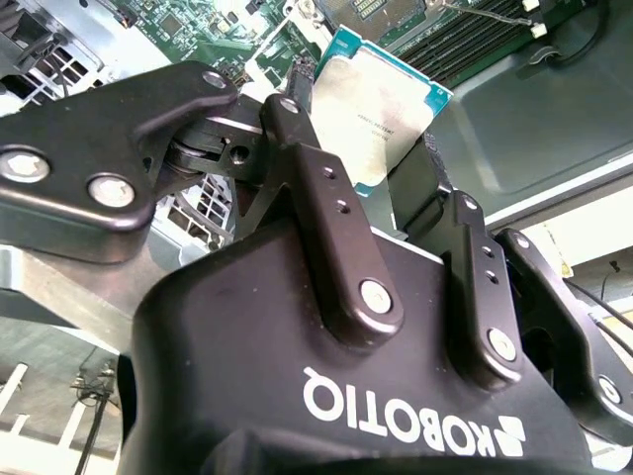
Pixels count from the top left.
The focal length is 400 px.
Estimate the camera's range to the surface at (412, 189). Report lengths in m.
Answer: 0.129 meters
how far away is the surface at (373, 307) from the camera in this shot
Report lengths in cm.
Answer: 6.0 centimeters
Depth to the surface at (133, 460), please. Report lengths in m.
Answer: 0.049 meters
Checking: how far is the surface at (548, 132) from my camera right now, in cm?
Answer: 22.9 centimeters
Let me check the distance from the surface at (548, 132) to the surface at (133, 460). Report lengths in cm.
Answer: 25.6 centimeters
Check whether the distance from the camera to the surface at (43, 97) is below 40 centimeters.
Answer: yes
